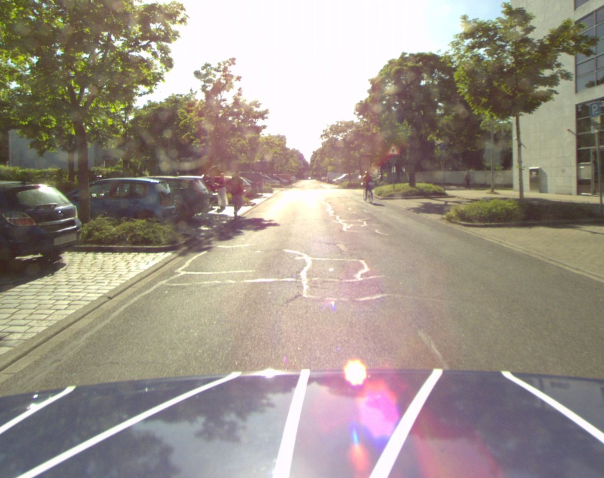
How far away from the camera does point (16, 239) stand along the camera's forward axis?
20.0ft

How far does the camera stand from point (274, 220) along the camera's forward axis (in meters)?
14.4

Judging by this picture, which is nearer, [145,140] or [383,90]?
[383,90]

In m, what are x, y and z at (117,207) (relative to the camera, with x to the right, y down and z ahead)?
(-4.79, -0.86, 10.22)

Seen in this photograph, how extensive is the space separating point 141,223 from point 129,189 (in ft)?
3.27

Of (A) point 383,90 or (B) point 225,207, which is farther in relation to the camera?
(A) point 383,90

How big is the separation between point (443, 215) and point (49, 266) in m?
12.9

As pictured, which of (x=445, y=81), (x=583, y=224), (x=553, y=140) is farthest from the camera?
(x=553, y=140)

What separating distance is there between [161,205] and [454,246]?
7.46 metres

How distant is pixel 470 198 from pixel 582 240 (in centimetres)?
1311

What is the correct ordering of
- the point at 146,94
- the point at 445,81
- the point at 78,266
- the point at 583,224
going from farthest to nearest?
the point at 445,81
the point at 583,224
the point at 146,94
the point at 78,266

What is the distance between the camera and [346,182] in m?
52.0

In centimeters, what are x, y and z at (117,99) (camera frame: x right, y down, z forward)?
(-419, -317, 854)

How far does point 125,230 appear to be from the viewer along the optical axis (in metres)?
8.99

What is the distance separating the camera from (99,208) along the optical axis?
403 inches

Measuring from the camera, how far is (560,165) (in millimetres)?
23291

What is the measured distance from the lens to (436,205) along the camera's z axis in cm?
2009

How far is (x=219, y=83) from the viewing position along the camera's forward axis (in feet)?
60.1

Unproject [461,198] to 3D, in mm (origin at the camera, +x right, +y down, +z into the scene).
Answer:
(9197, -2346, 22346)

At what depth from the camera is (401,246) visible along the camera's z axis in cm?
910

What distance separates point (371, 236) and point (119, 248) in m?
6.10

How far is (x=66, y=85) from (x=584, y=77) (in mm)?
24966
